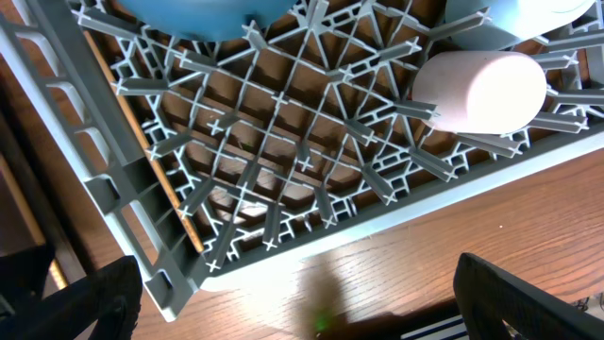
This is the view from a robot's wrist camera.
What translation, sideways and vertical only, points the jaws at the white cup at (485, 86)? Use m. No need to be exact.
Answer:
right 0.13 m, then up 0.04 m
Left of the end effector or right of it, where's the thin wooden stick at (190, 228)?
Answer:
left
What distance along the pointing axis separates the jaws from the thin wooden stick at (190, 228)? Use m. No need to be exact.
Answer:
approximately 0.20 m
how far forward must the claw go to be level with the white cup at (485, 86)
Use m. No need to be exact.
Answer:
approximately 0.15 m
